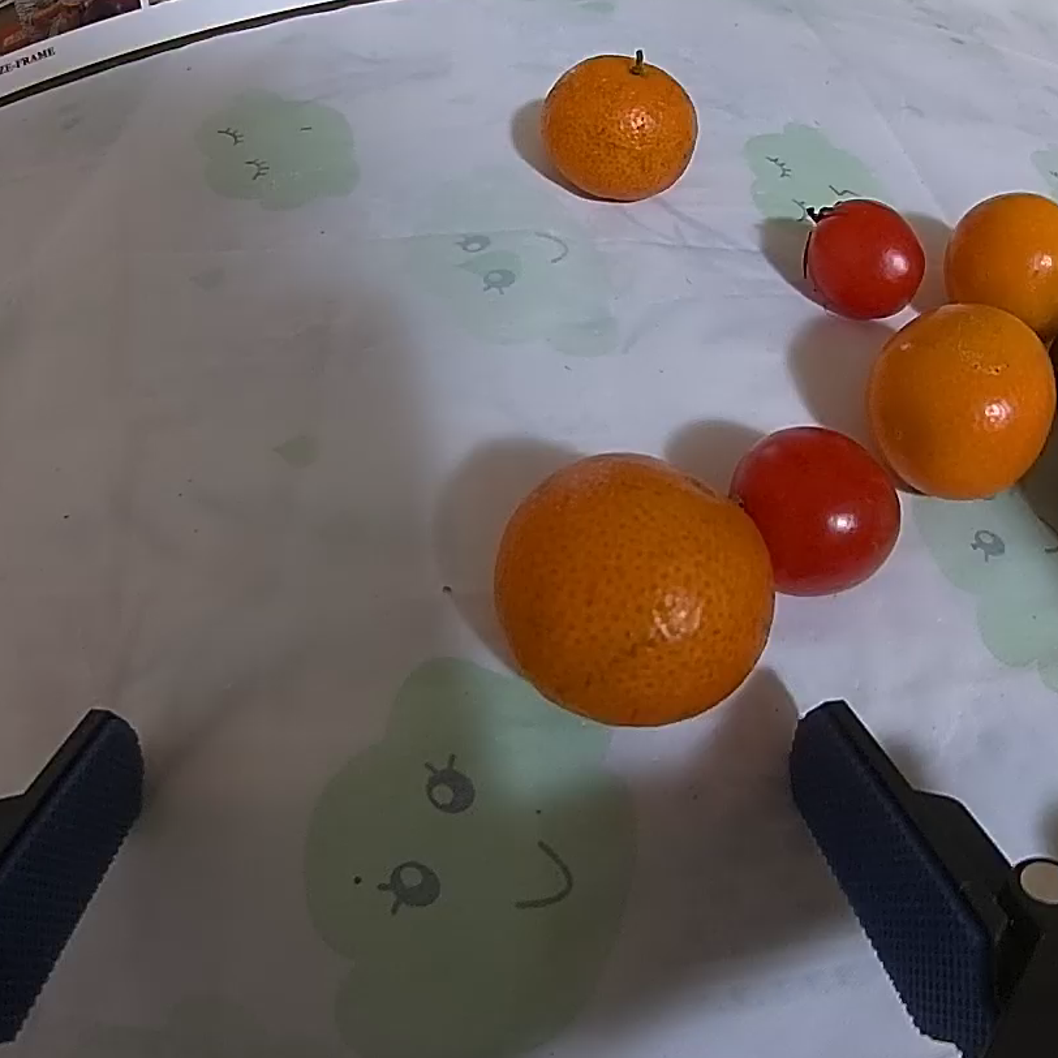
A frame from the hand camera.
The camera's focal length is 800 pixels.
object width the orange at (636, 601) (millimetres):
37
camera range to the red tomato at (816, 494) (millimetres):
112
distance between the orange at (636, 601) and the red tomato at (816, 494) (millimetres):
40
